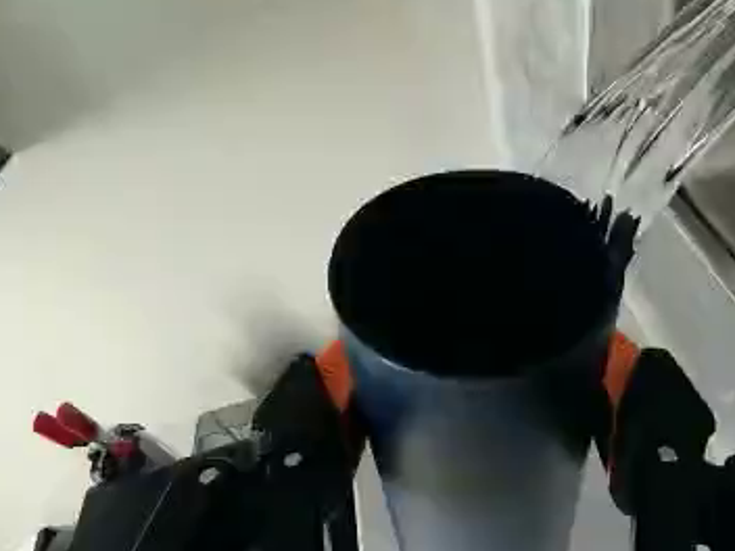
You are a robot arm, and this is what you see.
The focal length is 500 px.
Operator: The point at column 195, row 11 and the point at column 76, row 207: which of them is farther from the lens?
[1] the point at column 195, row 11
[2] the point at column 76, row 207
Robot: 2
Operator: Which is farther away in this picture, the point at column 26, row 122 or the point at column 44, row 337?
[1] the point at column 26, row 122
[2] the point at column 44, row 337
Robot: 2
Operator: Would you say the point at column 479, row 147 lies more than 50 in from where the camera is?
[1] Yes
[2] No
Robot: 2
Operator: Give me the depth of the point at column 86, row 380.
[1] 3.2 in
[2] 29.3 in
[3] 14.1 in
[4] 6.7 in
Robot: 2
